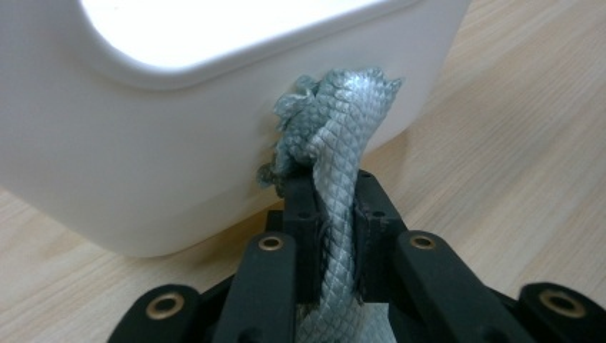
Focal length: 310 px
**Question:** camera to the grey scaly toy located at (336,186) longer than camera to the spot at pixel (432,272)?
**Answer:** yes

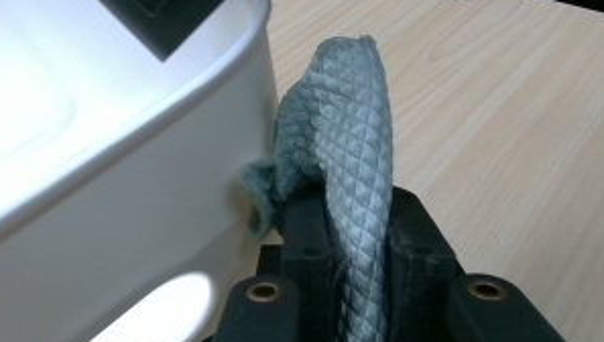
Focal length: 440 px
**Question:** camera to the grey-green quilted cloth located at (344,139) longer than camera to the spot at pixel (283,310)?
**Answer:** yes

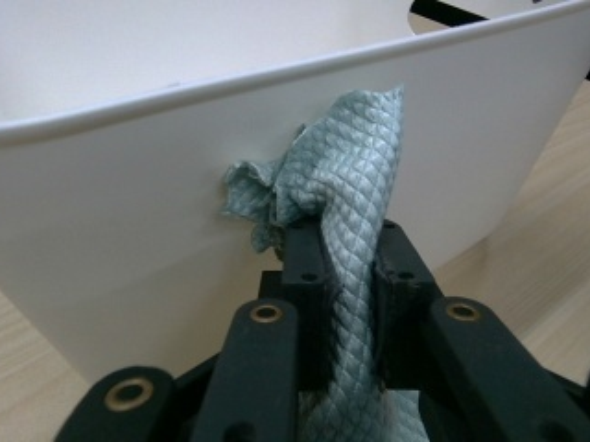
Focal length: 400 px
**Question:** camera to the spot at pixel (244,282) longer than camera to the cloth located at (351,157)?
**Answer:** yes

